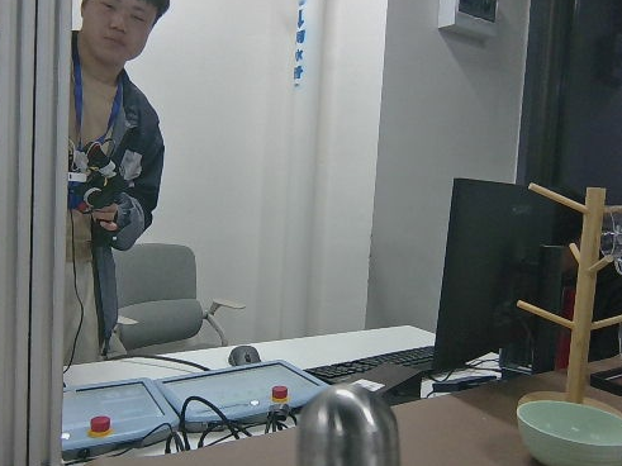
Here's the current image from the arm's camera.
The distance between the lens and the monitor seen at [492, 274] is 42 in.
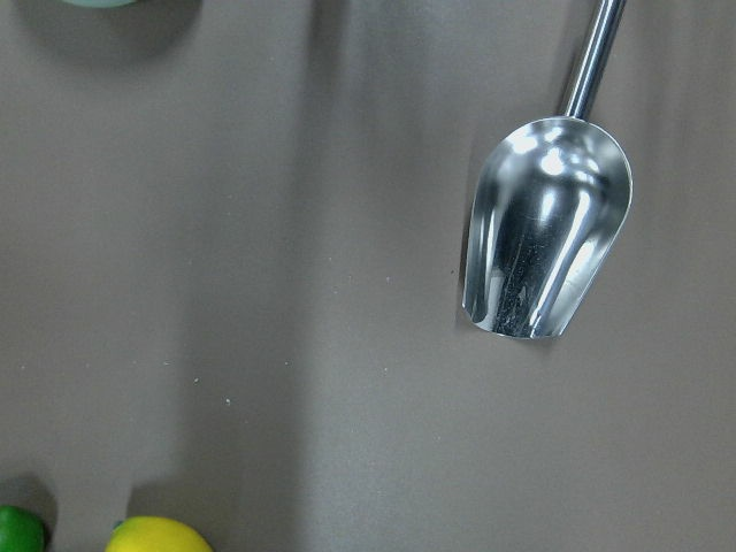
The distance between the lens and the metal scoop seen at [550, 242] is 14 in.
